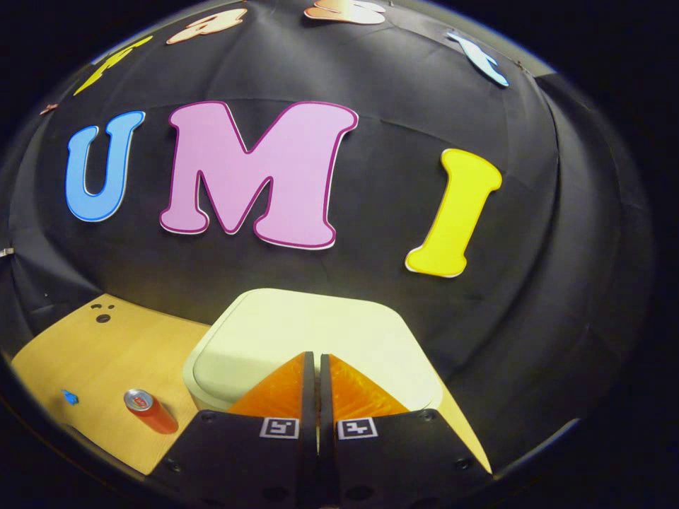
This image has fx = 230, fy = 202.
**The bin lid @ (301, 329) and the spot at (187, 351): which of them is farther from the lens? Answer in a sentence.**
When the bin lid @ (301, 329) and the spot at (187, 351) are compared by camera distance, the farther is the spot at (187, 351).

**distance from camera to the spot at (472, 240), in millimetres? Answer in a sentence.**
The spot at (472, 240) is at a depth of 439mm.

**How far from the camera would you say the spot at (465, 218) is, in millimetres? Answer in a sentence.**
The distance from the camera to the spot at (465, 218) is 413mm.

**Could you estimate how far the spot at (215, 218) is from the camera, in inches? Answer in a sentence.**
The distance between the lens and the spot at (215, 218) is 14.6in.

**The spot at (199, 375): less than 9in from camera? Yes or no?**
Yes.

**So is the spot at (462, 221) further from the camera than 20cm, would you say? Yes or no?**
Yes.

